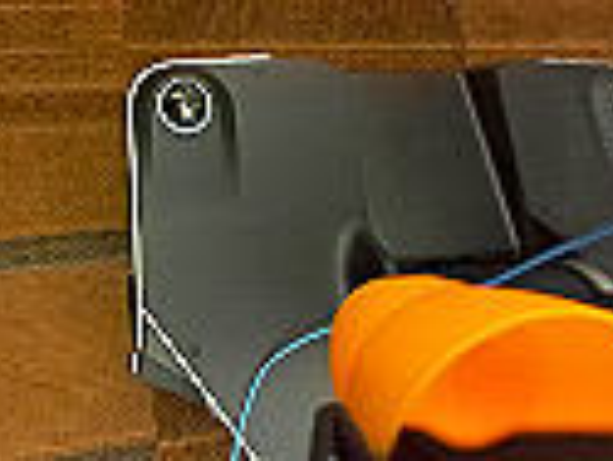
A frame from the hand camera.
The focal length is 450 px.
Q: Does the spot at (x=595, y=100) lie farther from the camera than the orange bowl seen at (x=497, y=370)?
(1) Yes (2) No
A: (1)
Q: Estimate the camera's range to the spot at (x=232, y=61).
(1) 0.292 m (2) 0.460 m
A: (2)
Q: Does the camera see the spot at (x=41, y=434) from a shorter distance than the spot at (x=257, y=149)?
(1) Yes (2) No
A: (2)
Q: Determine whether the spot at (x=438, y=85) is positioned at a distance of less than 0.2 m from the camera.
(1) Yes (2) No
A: (2)
